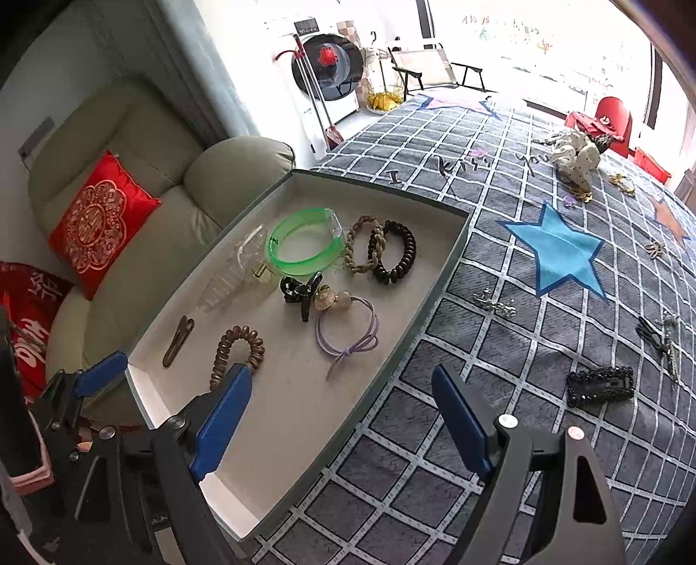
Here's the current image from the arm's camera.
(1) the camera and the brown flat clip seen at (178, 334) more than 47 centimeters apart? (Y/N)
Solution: N
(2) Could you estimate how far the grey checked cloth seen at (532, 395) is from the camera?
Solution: 14.3 centimeters
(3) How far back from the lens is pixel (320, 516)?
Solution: 13.5 centimeters
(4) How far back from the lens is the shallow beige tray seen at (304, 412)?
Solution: 17.5 centimeters
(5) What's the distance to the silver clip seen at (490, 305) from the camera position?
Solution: 18.4 centimeters
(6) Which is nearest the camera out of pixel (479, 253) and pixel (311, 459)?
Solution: pixel (311, 459)
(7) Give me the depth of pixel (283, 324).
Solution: 21.6 centimeters
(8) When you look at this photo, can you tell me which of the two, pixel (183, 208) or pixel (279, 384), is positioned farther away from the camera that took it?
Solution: pixel (183, 208)
